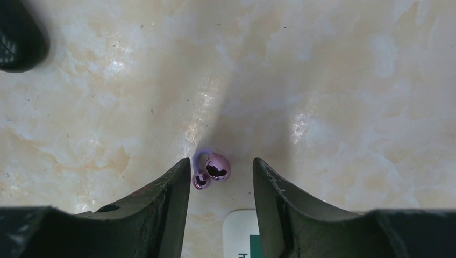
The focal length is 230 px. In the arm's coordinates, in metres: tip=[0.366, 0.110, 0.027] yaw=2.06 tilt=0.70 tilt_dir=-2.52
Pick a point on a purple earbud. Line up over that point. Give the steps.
Purple earbud: pixel (217, 172)
Going straight down, the gripper lands at: (223, 159)
Offset right in the image ≈ -0.004 m
Offset up in the image ≈ -0.008 m
Image right, in the arm's axes = (cos(yaw), sin(yaw)) = (cos(2.06), sin(2.06)) = (-0.470, 0.883)
Image up, in the arm's axes = (-sin(yaw), cos(yaw)) = (-0.883, -0.470)
Move = offset right × image right + offset up × image up = -0.004 × (-0.470, 0.883) + (-0.008) × (-0.883, -0.470) = (0.009, 0.000) m
Goal = tip + move = (0.366, 0.110) + (0.009, 0.000) = (0.375, 0.110) m
Length of the move = √(0.009² + 0.000²) = 0.009 m
Lined up already (within 0.02 m)? 0.009 < 0.02, so yes
